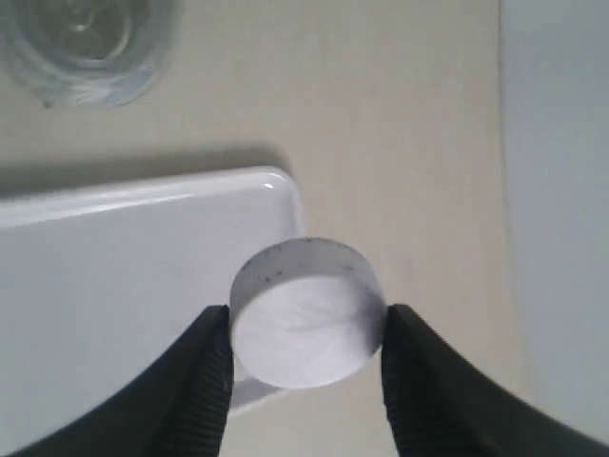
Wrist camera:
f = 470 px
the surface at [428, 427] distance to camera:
8.0 centimetres
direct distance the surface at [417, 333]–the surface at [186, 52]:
30.3 centimetres
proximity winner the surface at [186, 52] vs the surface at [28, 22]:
The surface at [28, 22]
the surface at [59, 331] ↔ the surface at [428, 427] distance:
31.8 centimetres
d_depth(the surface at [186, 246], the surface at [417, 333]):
26.7 centimetres
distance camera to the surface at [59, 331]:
33.0 centimetres
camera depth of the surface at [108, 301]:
34.2 centimetres
